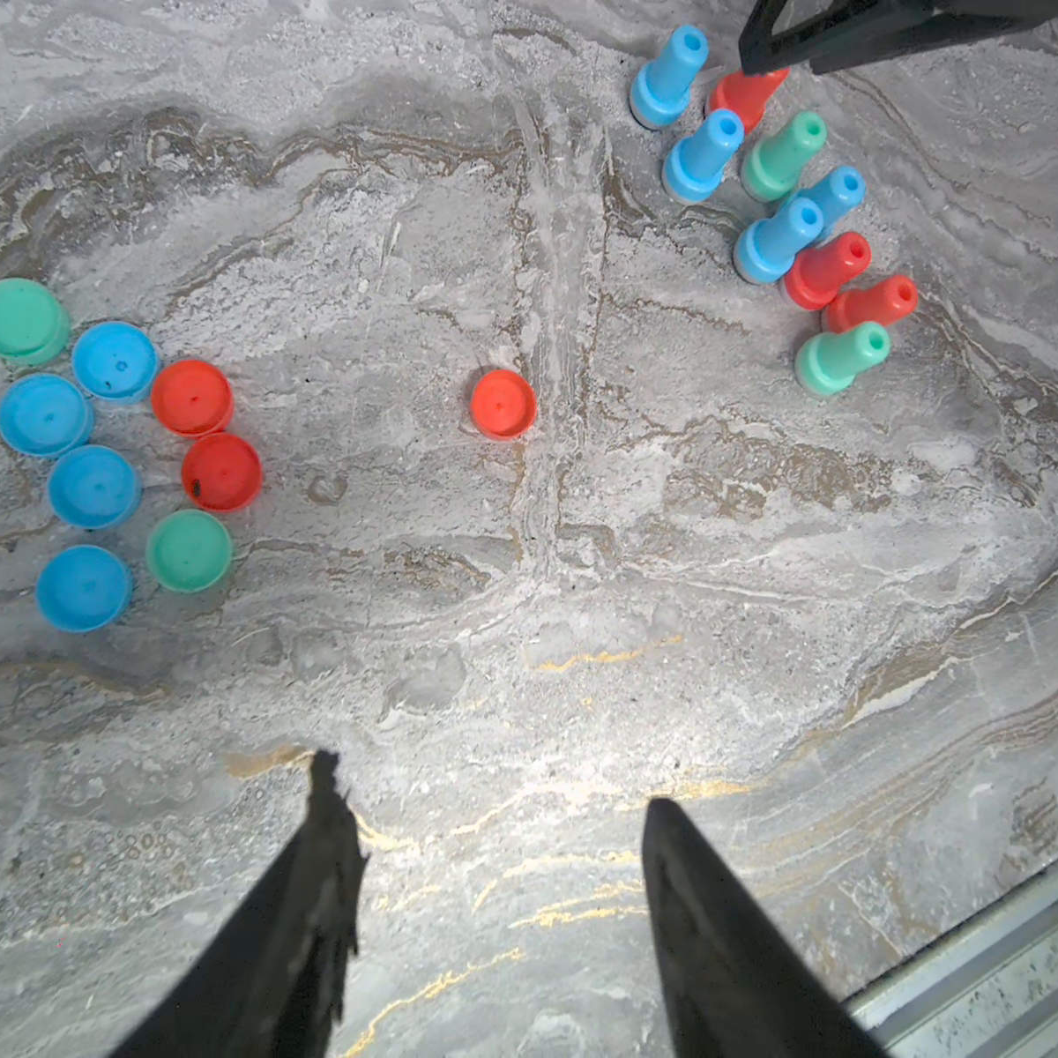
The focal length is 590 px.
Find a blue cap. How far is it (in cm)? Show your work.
Pixel: (85, 578)
Edges: (52, 559), (113, 620)
Size in pixels = √((113 - 52)² + (620 - 559)²) = 86 px
Real size ≈ 2.7 cm
Distance from the camera = focal length × real size / size in pixels = 590 × 2.7 / 86 = 18.5 cm
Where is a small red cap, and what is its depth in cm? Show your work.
Pixel: (221, 465)
Edges: (182, 473), (262, 473)
Size in pixels = 262 - 182 = 80 px
Real size ≈ 2.7 cm
Distance from the camera = focal length × real size / size in pixels = 590 × 2.7 / 80 = 19.9 cm
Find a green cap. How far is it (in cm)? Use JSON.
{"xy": [21, 321], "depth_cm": 20.1}
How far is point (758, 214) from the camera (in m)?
0.285
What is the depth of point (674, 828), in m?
0.084
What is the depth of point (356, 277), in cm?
23.7
